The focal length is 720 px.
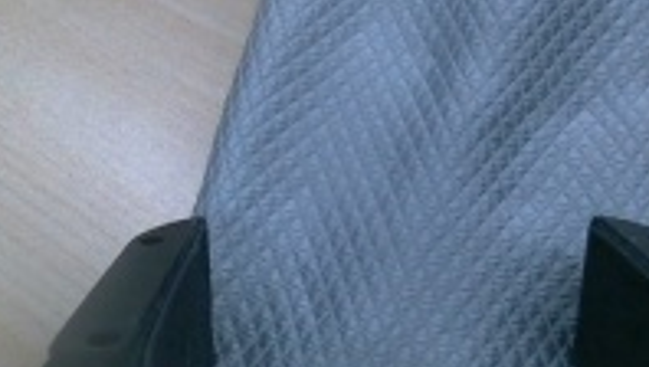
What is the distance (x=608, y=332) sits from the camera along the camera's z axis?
0.266ft

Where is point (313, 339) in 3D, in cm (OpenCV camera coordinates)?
(-0.2, 2.3, 10.2)

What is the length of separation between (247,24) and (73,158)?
0.041m

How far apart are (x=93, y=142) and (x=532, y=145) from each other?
7.5cm

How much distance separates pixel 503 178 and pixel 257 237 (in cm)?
3.9

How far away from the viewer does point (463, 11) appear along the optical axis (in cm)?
12.5

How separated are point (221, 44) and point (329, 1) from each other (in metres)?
0.022

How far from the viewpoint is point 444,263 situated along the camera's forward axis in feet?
0.344

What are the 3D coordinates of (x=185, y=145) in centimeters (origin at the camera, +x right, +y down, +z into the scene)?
(-2.4, -0.6, 12.6)

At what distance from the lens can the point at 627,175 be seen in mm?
113

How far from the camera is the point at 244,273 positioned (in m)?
0.108

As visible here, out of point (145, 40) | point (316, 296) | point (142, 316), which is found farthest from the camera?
point (145, 40)

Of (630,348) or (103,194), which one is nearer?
(630,348)

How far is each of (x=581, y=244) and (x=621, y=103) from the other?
0.092 ft

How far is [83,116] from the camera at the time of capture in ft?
0.423

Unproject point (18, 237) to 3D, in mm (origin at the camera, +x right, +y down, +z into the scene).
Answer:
(-51, 9, 118)

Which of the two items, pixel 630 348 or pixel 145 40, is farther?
pixel 145 40

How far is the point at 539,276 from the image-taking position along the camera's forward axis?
0.342 feet

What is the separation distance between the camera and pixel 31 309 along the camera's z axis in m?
0.113

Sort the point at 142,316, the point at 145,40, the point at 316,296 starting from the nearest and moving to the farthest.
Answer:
the point at 142,316 → the point at 316,296 → the point at 145,40

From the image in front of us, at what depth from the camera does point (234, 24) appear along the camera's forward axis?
0.454ft

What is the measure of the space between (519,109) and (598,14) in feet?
0.077

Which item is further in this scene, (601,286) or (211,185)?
(211,185)
